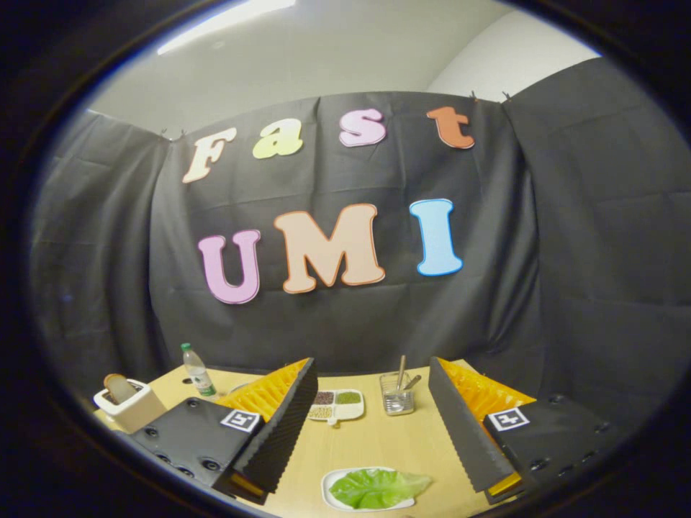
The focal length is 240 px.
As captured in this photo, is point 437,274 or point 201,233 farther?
point 201,233

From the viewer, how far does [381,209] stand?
785 mm

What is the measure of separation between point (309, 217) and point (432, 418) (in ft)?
2.598

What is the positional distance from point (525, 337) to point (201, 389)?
115.7 cm

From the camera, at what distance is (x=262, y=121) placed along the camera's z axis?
0.815 m

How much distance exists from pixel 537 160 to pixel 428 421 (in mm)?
985

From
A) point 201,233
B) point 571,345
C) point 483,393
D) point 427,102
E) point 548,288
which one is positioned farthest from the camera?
point 201,233

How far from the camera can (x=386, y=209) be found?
2.572 ft

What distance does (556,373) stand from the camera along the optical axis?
0.510m

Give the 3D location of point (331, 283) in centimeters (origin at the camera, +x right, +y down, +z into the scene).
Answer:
(-5.0, 9.8, 81.2)

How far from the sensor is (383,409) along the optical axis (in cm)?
49.0

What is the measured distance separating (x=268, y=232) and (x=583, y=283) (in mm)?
1097

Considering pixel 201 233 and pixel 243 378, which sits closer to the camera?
pixel 243 378

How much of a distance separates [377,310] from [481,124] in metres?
0.914

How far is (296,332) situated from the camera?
830mm

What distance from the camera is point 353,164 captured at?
0.785m

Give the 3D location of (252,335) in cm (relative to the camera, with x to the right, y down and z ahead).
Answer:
(-38.2, 34.0, 84.7)

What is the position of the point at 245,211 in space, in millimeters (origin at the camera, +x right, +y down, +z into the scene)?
(-390, -207, 837)

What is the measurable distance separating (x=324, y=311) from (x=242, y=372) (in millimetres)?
474

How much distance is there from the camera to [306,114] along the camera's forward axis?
2.585ft

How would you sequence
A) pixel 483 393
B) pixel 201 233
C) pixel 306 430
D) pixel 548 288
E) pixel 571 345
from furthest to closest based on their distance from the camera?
pixel 201 233 > pixel 548 288 > pixel 571 345 > pixel 306 430 > pixel 483 393

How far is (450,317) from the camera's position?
2.434 feet

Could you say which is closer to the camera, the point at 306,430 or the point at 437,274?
the point at 306,430
